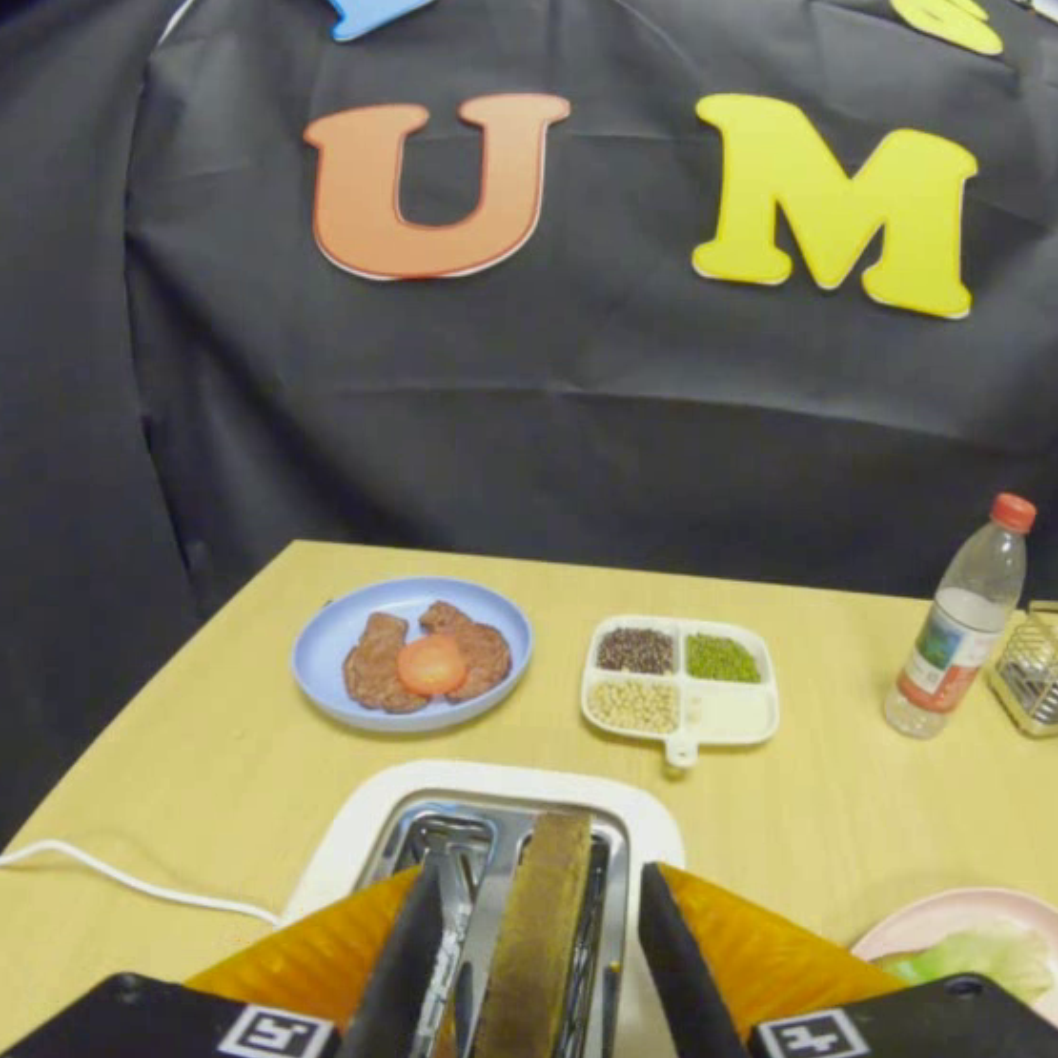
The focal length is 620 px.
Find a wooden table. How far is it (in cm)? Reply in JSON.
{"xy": [853, 801], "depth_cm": 40.3}
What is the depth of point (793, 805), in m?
0.402
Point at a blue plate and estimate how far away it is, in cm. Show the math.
Position in the image: (323, 658)
Edge pixels: (292, 654), (529, 654)
Span in the image = 529 − 292 = 237 px
Actual span ≈ 20.4 cm
Distance = focal length × actual span / span in the image = 620 × 20.4 / 237 = 53.4 cm
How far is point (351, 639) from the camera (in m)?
0.519
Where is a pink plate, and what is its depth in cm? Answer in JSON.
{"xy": [1015, 908], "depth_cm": 26.5}
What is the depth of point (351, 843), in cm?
18.1
